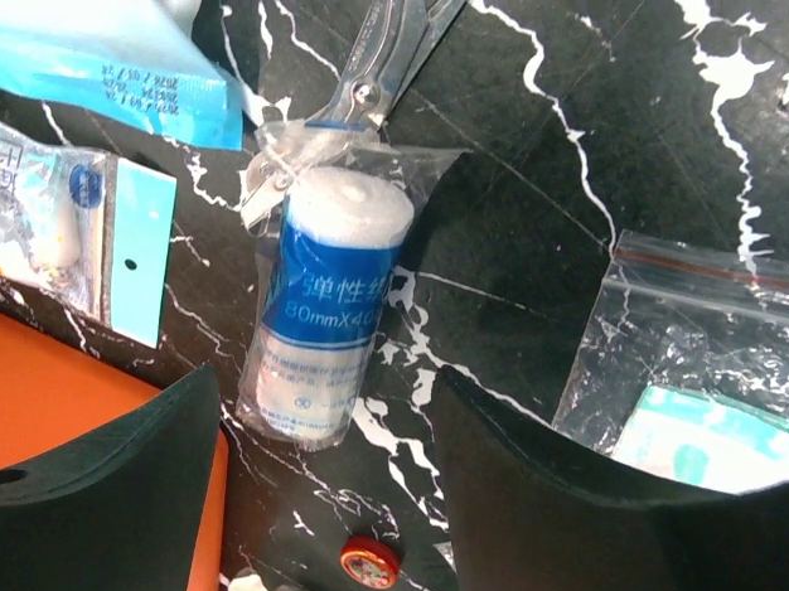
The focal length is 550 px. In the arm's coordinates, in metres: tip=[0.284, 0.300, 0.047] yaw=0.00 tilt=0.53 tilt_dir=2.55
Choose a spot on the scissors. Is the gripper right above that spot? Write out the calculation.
Scissors: pixel (402, 30)
Where the gripper would land: (326, 374)
Offset right in the image ≈ 0.007 m
Offset up in the image ≈ 0.083 m
Image right, in the arm's axes = (cos(yaw), sin(yaw)) = (cos(0.00), sin(0.00)) = (1.000, 0.000)
Image up, in the arm's axes = (-sin(yaw), cos(yaw)) = (0.000, 1.000)
Move = offset right · image right + offset up · image up = 0.007 · (1.000, 0.000) + 0.083 · (0.000, 1.000) = (0.007, 0.083) m
New position = tip + move = (0.284, 0.300) + (0.007, 0.083) = (0.291, 0.383) m
Distance to move = √(0.007² + 0.083²) = 0.083 m
Lined up (within 0.02 m)? 0.083 ≥ 0.02, so no
